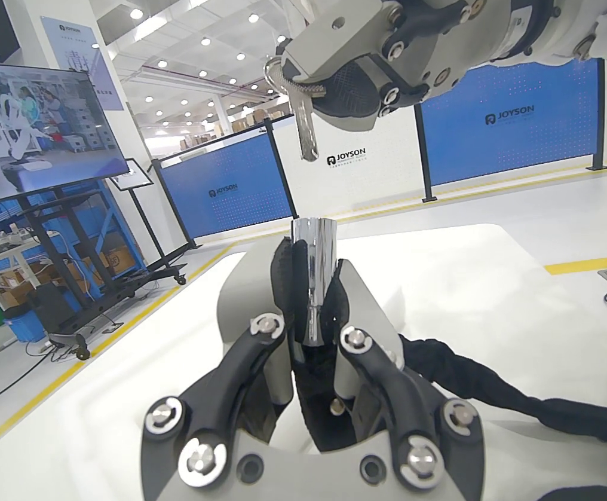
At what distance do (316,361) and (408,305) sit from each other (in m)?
0.269

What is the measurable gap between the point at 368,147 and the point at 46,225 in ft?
9.308

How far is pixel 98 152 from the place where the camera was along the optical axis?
7.860 ft

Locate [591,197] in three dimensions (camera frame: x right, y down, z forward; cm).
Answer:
(207.1, -39.0, 189.2)

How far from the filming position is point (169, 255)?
3.468 m

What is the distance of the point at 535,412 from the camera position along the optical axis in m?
0.170

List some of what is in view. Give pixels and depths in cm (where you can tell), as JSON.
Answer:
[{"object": "lock", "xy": [314, 283], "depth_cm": 11.6}, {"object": "key", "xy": [305, 134]}]

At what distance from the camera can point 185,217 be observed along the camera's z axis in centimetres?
374.8

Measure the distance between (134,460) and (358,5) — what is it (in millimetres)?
299

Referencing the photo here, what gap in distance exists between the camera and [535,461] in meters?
0.153

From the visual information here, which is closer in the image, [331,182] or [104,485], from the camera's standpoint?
[104,485]

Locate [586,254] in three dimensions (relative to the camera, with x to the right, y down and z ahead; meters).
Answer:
(1.450, 0.014, 1.341)

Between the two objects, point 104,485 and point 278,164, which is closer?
point 104,485

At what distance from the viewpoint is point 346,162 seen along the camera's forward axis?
2942 millimetres

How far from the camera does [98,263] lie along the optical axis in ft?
7.629

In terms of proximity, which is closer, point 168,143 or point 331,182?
point 331,182

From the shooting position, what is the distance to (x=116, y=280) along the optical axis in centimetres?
247.3

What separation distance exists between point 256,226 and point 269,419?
3.513 meters
